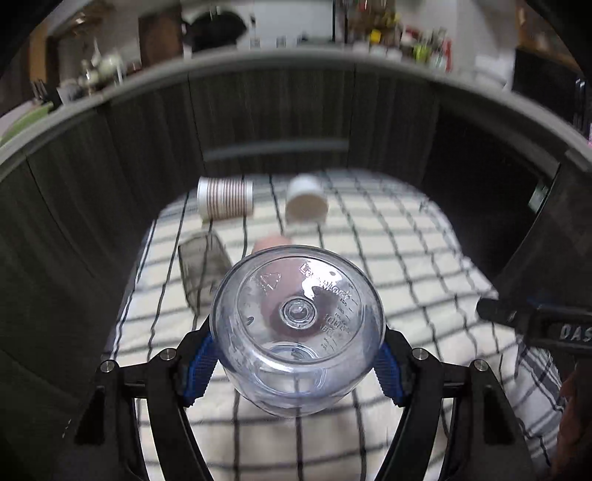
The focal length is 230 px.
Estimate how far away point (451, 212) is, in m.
0.794
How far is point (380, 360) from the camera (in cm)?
8.4
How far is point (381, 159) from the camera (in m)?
0.903
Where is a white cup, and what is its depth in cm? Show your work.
Location: (306, 200)
Edge pixels: (285, 198), (326, 199)
Size in the image = sqrt((326 - 285)^2 + (199 - 198)^2) = 41 px
Actual size ≈ 6.3 cm
Distance = focal length * actual size / size in the image = 230 * 6.3 / 41 = 35.3 cm
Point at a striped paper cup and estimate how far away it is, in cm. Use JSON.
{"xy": [225, 198], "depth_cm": 36.2}
